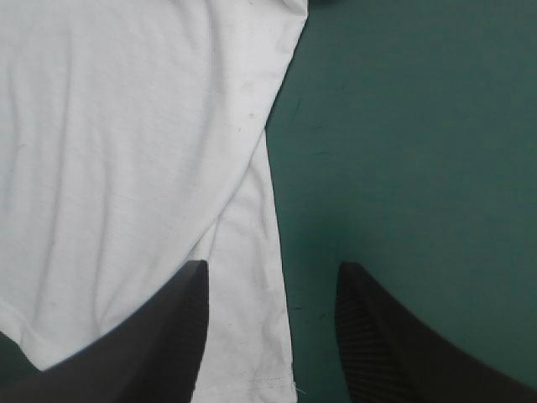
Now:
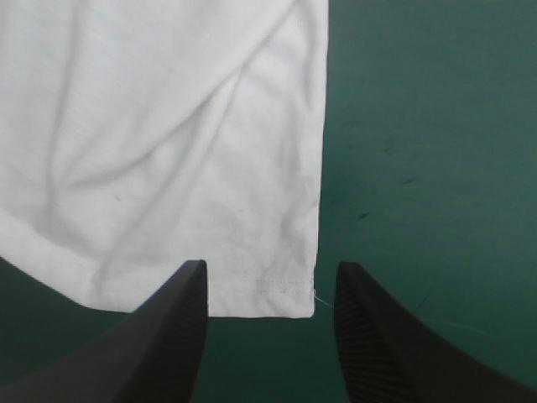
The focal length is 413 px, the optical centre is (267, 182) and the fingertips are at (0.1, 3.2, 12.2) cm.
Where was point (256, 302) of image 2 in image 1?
[252, 399]
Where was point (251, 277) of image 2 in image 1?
[246, 378]
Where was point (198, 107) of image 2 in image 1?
[191, 250]
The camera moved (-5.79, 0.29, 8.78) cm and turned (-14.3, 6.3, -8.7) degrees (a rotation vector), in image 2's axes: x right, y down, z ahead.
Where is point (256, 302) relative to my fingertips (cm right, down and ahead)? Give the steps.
Match in image 1: (252, 399)
Lens distortion: small
With the camera's turn undone = (252, 399) rotated by (14.3, -6.3, 8.7) degrees = (187, 275)
Disparity in x = 187 - 256 = -69 px
Pixels from centre = 187 - 267 = -80 px
Depth = (focal length × move right - pixels from centre × move ahead) / disparity = (413 × (-5.79) - (-80) × 8.78) / (-69) = (-2391.27 - (-702.4)) / (-69) = -1688.87 / (-69) = 24.5 cm
Right of the camera = (x - centre x) × depth / focal length = (256 - 267) × 24.5 / 413 = -0.7 cm
Down from the camera = (y - centre y) × depth / focal length = (302 - 182) × 24.5 / 413 = 7.1 cm
Offset = (right, down, depth) - fingertips = (-0.7, 7.1, 24.5) - (0.1, 3.2, 12.2) = (-0.8, 3.9, 12.3) cm
Between the fingers? no
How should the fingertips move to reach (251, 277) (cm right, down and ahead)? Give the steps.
Match in image 1: (246, 378)
Lens distortion: small
With the camera's turn undone = (246, 378) rotated by (14.3, -6.3, 8.7) degrees = (183, 257)
Disparity in x = 183 - 251 = -68 px
Pixels from centre = 183 - 267 = -84 px
Depth = (focal length × move right - pixels from centre × move ahead) / disparity = (413 × (-5.79) - (-84) × 8.78) / (-68) = (-2391.27 - (-737.52)) / (-68) = -1653.75 / (-68) = 24.3 cm
Right of the camera = (x - centre x) × depth / focal length = (251 - 267) × 24.3 / 413 = -0.9 cm
Down from the camera = (y - centre y) × depth / focal length = (277 - 182) × 24.3 / 413 = 5.6 cm
Offset = (right, down, depth) - fingertips = (-0.9, 5.6, 24.3) - (0.1, 3.2, 12.2) = (-1.0, 2.4, 12.1) cm
Between the fingers? no
